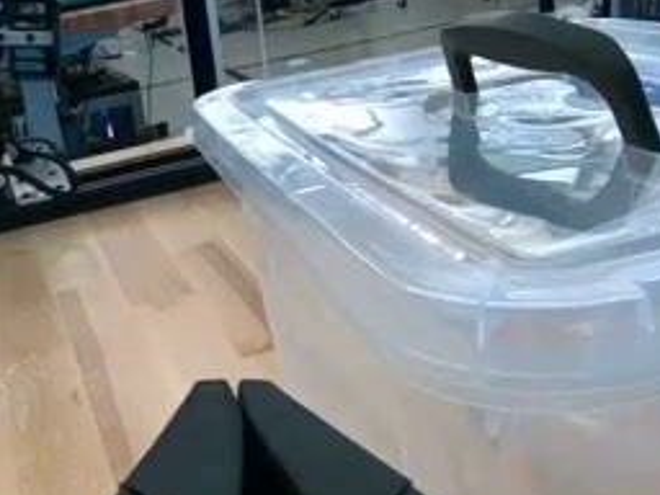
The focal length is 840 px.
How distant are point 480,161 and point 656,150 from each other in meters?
0.044

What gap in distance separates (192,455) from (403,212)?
0.145m

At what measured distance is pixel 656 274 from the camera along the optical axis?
17.4 centimetres

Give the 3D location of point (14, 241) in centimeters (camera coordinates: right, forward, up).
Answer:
(-24.7, 62.5, 0.6)

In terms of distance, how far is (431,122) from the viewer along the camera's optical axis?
29.9cm

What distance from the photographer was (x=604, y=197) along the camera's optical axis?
8.53 inches

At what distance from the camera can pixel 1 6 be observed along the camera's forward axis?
1.826ft

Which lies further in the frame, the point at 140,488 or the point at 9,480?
the point at 9,480

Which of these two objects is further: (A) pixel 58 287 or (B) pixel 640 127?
(A) pixel 58 287

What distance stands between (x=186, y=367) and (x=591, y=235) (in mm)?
286

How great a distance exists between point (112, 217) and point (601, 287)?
53.0 cm

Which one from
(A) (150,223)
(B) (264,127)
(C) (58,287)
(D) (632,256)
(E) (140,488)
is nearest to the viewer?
(E) (140,488)

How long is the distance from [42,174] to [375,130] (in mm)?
468

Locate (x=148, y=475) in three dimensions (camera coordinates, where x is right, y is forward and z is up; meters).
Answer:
(-0.017, 0.075, -0.021)

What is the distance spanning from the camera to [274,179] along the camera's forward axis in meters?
0.246

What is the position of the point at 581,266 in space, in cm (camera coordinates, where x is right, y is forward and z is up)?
(4.9, 18.1, -0.4)

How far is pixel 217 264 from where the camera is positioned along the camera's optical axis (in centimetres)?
55.4

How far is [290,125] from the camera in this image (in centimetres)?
30.4

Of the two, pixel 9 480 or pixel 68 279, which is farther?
pixel 68 279

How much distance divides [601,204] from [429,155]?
6.4cm

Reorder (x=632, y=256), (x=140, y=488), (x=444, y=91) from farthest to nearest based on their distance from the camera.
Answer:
(x=444, y=91) → (x=632, y=256) → (x=140, y=488)

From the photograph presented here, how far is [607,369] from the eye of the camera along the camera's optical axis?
0.566ft

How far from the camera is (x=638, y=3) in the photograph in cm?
362.7
